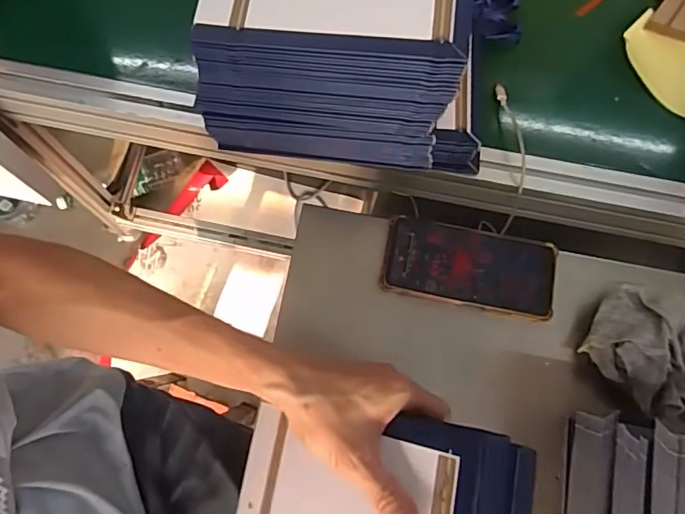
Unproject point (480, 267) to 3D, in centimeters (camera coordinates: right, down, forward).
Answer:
(13.6, 1.0, 53.4)

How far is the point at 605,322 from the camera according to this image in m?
0.51

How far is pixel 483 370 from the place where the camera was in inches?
21.24

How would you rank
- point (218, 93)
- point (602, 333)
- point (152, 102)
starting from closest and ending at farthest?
point (218, 93)
point (602, 333)
point (152, 102)

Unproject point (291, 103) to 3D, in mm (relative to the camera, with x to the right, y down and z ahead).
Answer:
(-45, -133, 448)

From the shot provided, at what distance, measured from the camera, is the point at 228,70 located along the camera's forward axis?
41.5cm

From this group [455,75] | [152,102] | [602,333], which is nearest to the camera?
[455,75]

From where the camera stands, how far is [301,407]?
0.35 meters

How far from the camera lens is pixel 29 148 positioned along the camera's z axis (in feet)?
2.42

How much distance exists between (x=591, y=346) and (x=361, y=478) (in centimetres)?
28.1

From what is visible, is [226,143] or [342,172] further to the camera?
[342,172]

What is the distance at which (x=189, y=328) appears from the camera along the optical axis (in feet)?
1.21

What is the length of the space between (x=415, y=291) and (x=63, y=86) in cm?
47.3

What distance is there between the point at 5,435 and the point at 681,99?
73.9 centimetres

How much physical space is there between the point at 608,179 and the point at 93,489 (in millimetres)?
603

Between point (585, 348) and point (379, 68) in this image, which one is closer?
point (379, 68)

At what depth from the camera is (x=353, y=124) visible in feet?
1.52

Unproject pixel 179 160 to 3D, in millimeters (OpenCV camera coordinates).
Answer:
(-417, -248, 1304)

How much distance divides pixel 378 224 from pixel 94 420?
1.080 feet

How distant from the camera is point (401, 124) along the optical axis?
0.46 metres

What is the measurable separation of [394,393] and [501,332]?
20.7 centimetres

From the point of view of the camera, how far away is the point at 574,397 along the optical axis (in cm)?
53.8

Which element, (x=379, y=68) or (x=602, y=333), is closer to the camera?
(x=379, y=68)
